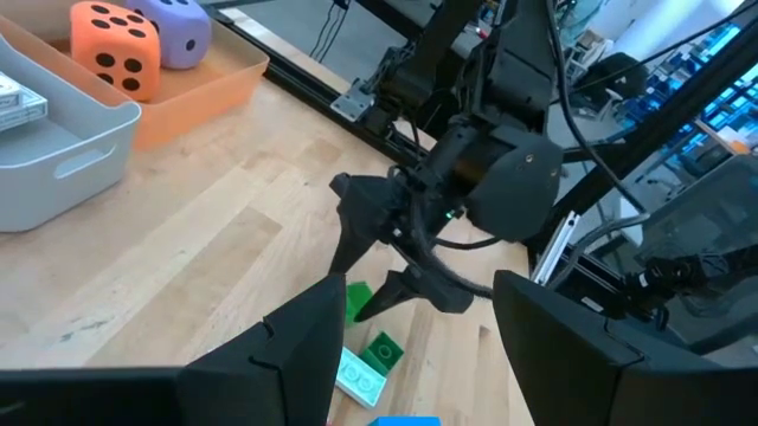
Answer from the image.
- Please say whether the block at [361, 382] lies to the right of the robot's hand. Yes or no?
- no
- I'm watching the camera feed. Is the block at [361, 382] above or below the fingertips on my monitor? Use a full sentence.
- The block at [361, 382] appears below the fingertips in the camera image.
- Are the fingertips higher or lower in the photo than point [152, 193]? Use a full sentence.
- In the photo, the fingertips appear lower than point [152, 193].
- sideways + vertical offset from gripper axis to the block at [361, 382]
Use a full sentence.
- The in-plane displacement from the gripper axis to the block at [361, 382] amounts to 0.030 m left and 0.209 m down.
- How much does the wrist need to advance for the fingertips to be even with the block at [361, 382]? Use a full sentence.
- Counting only the direction the gripper points, the block at [361, 382] is ahead of the jaw tips by 0.183 m.
